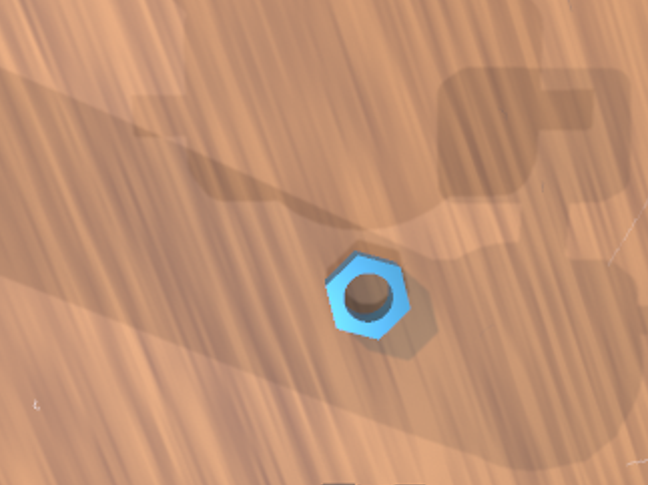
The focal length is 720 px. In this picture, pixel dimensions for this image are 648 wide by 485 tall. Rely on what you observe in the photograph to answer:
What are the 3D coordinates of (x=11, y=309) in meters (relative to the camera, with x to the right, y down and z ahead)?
(-0.105, 0.023, 0.253)

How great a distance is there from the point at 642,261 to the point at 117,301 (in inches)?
7.37

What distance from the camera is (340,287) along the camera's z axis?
0.790ft

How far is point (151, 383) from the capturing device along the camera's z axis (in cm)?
25.7

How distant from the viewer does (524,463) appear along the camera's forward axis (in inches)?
10.40

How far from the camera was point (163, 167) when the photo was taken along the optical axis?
0.25 metres

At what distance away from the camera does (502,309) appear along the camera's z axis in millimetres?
257

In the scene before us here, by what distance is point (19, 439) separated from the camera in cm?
25.8

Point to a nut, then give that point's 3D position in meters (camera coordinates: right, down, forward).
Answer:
[370, 319], at (0.016, 0.026, 0.246)

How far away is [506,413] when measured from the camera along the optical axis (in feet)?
0.86

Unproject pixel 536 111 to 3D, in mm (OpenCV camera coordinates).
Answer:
(75, -46, 250)

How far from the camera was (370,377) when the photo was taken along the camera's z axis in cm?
25.9
